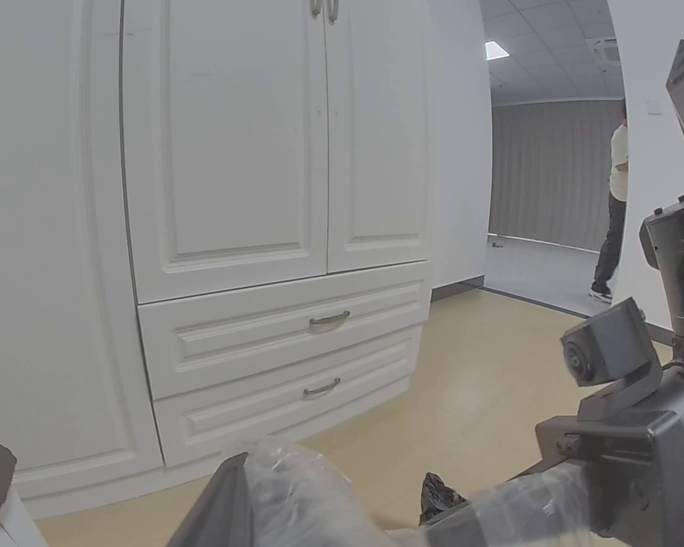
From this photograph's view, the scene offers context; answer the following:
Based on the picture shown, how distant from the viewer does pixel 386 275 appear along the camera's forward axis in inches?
32.48

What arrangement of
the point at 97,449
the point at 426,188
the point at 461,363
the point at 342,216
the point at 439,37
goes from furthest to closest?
the point at 439,37 > the point at 461,363 > the point at 426,188 > the point at 342,216 > the point at 97,449

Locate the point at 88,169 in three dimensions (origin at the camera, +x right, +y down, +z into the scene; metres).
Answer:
(-0.355, -0.162, 0.356)

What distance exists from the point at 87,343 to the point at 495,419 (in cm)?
109.6

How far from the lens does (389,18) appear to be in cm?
71.0

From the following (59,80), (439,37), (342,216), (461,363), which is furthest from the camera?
(439,37)

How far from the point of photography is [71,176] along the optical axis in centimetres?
34.0

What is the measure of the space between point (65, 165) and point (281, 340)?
1.663 feet

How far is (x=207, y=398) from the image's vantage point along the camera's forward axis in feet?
1.821

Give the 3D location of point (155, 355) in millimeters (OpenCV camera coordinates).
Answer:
(-311, 140, 466)

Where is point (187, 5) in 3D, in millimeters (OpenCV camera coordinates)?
(-223, -460, 402)

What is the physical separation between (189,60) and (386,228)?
565 mm

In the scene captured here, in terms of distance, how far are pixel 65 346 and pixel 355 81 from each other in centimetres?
77.3

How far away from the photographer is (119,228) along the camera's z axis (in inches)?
15.88

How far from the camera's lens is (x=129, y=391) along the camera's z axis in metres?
0.447

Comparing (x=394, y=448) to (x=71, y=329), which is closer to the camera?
(x=71, y=329)

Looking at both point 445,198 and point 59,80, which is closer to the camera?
point 59,80

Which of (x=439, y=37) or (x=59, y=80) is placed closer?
(x=59, y=80)

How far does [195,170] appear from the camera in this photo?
0.471m

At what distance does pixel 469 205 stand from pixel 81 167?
88.68 inches

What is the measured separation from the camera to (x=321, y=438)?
794 mm

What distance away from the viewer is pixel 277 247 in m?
0.609

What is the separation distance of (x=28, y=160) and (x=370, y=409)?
1.017 m
